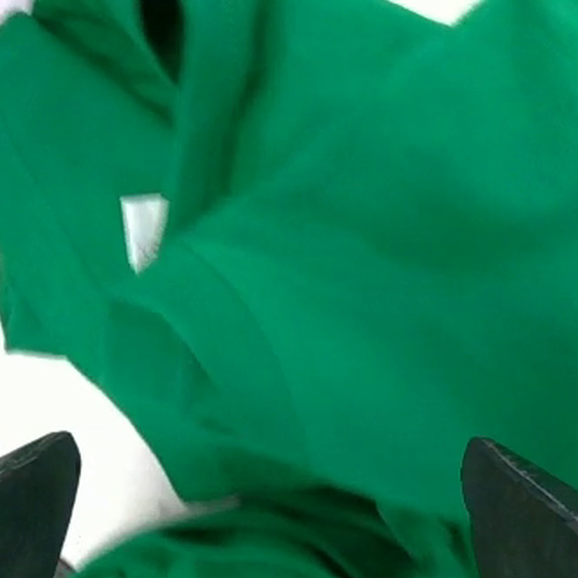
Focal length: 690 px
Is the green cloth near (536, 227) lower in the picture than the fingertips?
no

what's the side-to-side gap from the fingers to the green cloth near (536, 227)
7.2cm to the right

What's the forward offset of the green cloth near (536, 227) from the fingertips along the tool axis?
6.8cm

